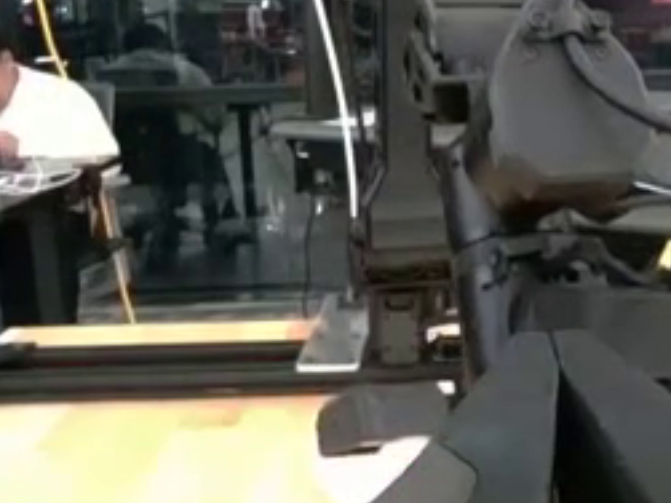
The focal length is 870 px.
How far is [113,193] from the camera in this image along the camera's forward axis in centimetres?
259.9

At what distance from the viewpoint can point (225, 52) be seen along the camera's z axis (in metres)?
3.503

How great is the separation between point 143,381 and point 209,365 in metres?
0.053

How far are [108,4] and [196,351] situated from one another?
298.6 cm

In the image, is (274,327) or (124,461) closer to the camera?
(124,461)

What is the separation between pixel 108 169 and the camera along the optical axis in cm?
250.5

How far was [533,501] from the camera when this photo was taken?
6.3cm

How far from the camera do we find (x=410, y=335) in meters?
0.687

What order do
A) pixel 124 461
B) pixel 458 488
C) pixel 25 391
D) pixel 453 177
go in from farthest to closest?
pixel 25 391
pixel 124 461
pixel 453 177
pixel 458 488

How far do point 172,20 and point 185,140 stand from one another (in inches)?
18.56

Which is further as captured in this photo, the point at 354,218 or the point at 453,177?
the point at 354,218

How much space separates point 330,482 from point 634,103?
1.144 feet

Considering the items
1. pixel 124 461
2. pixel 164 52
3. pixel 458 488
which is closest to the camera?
pixel 458 488

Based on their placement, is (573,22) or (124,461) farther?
(124,461)

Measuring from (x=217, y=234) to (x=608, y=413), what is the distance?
356.3cm

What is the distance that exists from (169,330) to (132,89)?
2.856 m

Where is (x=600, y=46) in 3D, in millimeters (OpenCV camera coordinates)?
(99, -77, 311)

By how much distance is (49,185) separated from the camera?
2.145 metres

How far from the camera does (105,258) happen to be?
104.34 inches

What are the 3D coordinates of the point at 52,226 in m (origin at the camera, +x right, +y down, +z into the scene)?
(-0.705, -0.068, 2.316)

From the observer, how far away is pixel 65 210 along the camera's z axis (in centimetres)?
241.4

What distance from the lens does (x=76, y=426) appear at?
67.4cm

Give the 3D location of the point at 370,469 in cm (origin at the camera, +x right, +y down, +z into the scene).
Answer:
(2.4, 14.1, 57.1)
